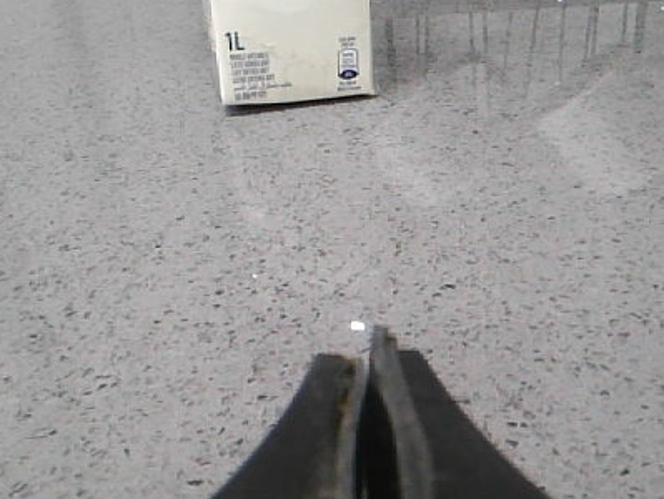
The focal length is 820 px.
**Question:** Give me the direct distance from the point at 102,305 to the point at 450,458. (in millimeters) Roughly is fine. Answer in JSON.
**Answer:** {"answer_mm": 197}

**Question:** 790 millimetres — is the point at 235,19 closer than that to the camera? Answer in JSON.
**Answer:** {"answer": true}

**Question:** Camera distance of the point at 10,168 (millimeters)? Roughly is fine. Answer in JSON.
**Answer:** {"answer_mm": 355}

**Question:** Which is farther away in this picture, the point at 648,130 or the point at 102,305? Answer in JSON.
**Answer:** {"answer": "point at 648,130"}

**Question:** Camera-to-point at 450,458 range (millimeters)? Roughly is fine. Answer in JSON.
**Answer:** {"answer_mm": 82}

**Question:** How far away from the viewer does the point at 27,207 sit (millimeters)? Roughly is fine. Answer in JSON.
**Answer:** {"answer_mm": 323}

**Question:** What's the range from the camera to the point at 573,190 (millimeters)? Roughly is fine. Answer in JSON.
**Answer:** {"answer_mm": 306}

